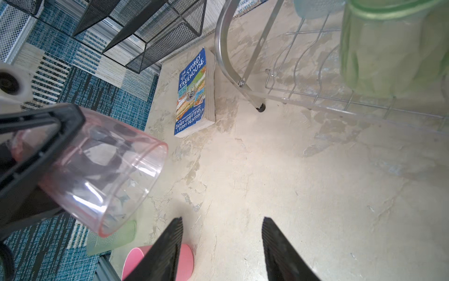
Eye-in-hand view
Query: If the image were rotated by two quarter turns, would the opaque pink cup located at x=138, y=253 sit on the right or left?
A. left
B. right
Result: B. right
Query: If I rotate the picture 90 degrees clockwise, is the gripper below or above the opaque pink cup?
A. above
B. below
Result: B. below
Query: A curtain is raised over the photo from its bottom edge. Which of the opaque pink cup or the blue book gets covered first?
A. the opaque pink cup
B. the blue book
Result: A. the opaque pink cup
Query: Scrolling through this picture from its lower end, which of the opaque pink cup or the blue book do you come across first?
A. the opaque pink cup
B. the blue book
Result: A. the opaque pink cup
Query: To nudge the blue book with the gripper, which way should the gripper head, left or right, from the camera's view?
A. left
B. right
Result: A. left
